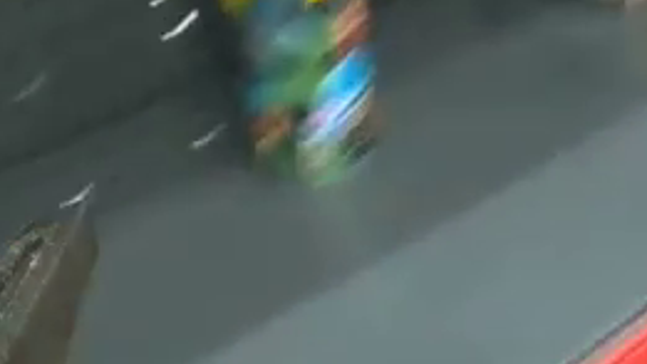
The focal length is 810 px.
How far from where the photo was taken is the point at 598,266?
41.6cm

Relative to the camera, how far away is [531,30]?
661 mm

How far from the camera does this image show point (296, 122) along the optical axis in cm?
51.0

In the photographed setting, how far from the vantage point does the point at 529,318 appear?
1.282ft

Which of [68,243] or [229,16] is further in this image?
[229,16]

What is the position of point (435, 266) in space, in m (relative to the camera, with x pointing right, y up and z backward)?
(0.061, -0.046, -0.434)

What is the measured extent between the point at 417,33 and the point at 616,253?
27.5cm

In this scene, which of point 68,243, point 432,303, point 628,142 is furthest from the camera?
point 628,142

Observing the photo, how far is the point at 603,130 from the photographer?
20.75 inches

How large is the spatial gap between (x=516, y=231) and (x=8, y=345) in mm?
386

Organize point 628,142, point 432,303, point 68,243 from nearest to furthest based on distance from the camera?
point 68,243, point 432,303, point 628,142

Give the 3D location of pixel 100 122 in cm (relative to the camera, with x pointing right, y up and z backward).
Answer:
(-13.5, 3.5, -51.3)

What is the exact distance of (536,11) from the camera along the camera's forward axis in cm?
69.1

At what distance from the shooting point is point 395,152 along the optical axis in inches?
21.14

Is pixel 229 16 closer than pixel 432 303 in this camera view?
No

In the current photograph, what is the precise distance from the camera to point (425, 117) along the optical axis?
22.39 inches

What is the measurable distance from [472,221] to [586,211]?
0.06 metres

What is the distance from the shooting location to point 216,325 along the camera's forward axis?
0.42 meters

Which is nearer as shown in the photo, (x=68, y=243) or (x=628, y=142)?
(x=68, y=243)

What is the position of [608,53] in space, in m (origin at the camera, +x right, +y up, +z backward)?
(0.213, 0.094, -0.615)

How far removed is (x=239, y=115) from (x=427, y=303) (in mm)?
217

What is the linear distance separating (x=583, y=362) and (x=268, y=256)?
0.600ft

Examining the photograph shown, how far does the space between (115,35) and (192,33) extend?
0.166ft
